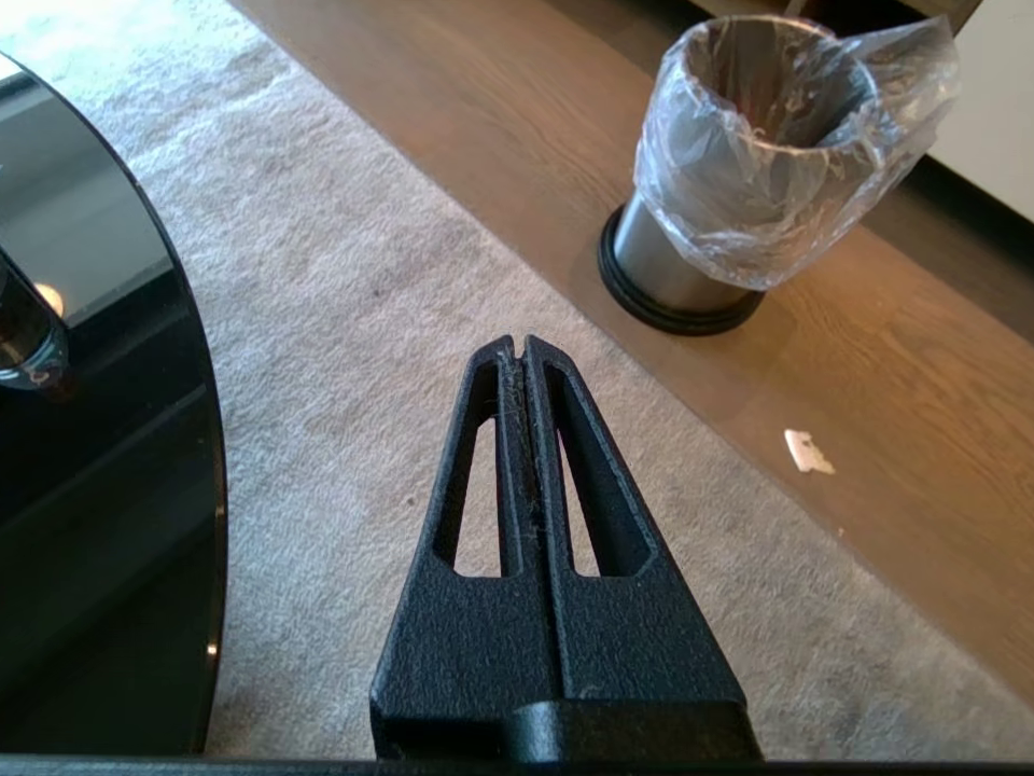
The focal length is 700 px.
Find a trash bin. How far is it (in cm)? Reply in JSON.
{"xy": [737, 172], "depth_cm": 66.1}
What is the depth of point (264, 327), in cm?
87.6
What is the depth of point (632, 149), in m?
1.057
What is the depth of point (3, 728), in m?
0.281
